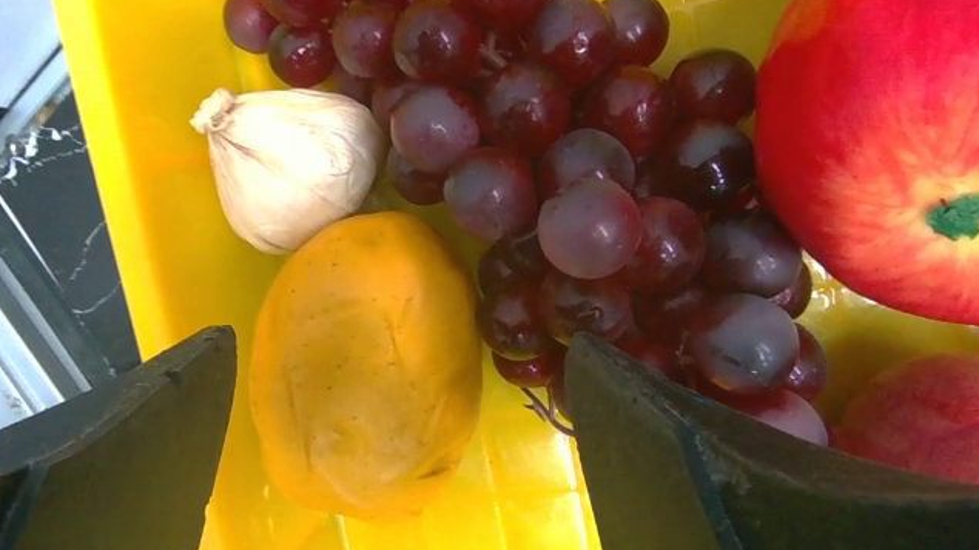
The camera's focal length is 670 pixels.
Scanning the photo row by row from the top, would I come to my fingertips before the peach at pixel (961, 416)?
yes
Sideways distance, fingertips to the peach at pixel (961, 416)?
right by 115 millimetres
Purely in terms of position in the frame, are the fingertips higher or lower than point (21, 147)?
lower
